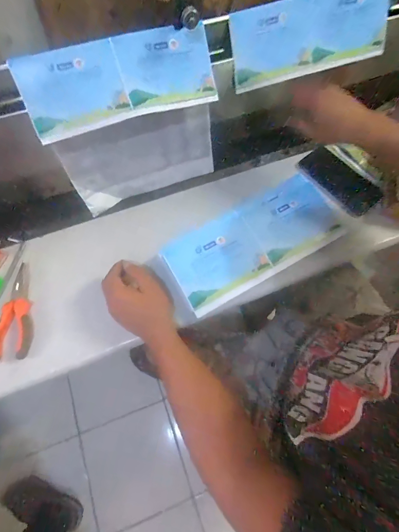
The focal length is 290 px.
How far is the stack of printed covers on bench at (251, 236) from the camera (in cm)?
49.7
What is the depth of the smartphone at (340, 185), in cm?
55.8
